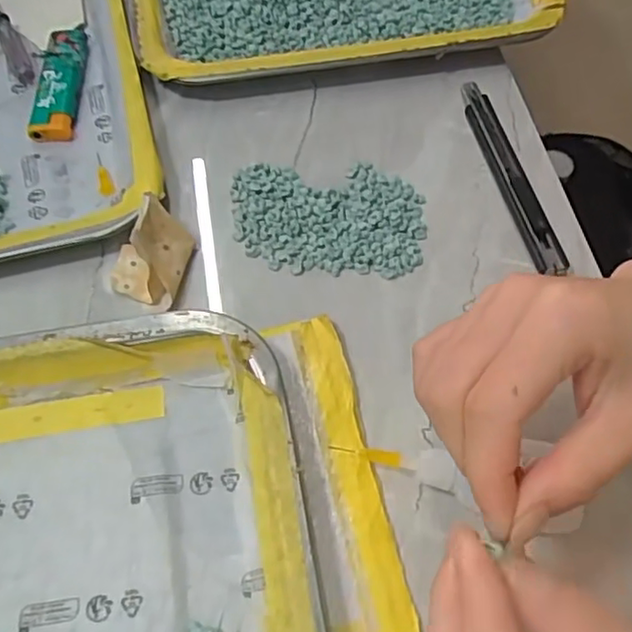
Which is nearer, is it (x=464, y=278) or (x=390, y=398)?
(x=390, y=398)

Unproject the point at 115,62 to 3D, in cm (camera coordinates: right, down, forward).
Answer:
(-12.0, -15.2, 38.2)

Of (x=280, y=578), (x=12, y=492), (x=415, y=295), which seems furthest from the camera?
(x=415, y=295)

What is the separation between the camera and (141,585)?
255 mm

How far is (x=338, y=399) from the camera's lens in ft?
0.962

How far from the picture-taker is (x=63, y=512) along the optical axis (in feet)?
0.875

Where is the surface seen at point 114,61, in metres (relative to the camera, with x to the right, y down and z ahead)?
(-0.121, -0.153, 0.384)

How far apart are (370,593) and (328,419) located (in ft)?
0.242

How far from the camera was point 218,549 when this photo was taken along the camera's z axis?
26.3 centimetres

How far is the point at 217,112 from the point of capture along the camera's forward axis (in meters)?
0.386

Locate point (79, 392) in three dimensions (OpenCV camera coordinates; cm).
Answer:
(-10.8, 3.5, 29.2)

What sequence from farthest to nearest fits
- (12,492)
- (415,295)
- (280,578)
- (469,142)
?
(469,142) > (415,295) > (12,492) > (280,578)

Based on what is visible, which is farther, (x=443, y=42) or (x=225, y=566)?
(x=443, y=42)

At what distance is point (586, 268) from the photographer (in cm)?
34.4

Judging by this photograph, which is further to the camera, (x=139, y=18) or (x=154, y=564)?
(x=139, y=18)

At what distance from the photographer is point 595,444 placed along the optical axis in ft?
0.640

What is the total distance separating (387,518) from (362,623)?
0.042 metres

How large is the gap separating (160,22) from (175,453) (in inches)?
10.90

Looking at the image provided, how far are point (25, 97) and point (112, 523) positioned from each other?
271 mm

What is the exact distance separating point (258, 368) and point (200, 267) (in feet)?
0.265

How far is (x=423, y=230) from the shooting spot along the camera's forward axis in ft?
1.114

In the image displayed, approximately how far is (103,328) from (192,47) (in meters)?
0.205

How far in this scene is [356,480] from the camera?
0.278 metres
